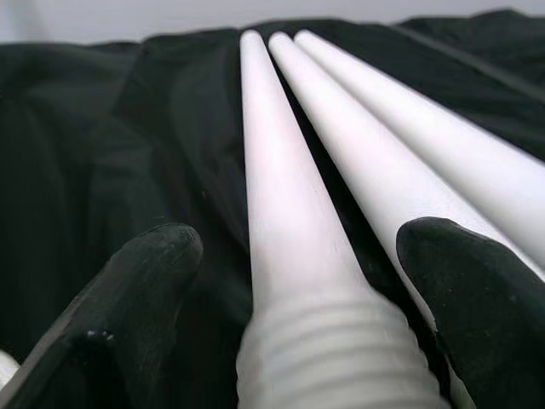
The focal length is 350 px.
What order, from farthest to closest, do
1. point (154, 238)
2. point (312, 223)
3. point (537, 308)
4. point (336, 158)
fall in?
point (336, 158) → point (312, 223) → point (154, 238) → point (537, 308)

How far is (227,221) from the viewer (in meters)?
0.18

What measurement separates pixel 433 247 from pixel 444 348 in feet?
0.08

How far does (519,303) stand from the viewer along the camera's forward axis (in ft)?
0.20

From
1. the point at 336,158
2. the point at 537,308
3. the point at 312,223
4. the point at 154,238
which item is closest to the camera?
the point at 537,308

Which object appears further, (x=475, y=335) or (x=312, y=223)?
(x=312, y=223)

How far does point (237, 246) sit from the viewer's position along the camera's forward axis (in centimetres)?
16.5

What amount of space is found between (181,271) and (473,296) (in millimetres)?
65

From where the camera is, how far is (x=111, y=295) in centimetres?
6.2

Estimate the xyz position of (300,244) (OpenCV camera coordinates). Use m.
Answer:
(0.011, 0.017, 0.133)

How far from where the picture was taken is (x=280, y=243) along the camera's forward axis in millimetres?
136

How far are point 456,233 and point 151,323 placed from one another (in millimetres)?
70

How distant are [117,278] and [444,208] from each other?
128 millimetres

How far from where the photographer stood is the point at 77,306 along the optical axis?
0.06 m

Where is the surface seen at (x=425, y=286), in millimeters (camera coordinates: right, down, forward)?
(40, 22, 88)

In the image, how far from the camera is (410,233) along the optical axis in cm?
9.5

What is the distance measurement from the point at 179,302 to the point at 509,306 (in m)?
0.07

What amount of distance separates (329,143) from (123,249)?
0.16 metres

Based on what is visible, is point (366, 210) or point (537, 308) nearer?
point (537, 308)

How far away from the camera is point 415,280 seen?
0.09 m

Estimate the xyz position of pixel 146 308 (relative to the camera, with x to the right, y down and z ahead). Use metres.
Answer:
(-0.024, 0.021, 0.065)

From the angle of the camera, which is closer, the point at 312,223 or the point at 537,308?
the point at 537,308

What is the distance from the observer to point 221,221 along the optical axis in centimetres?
17.7
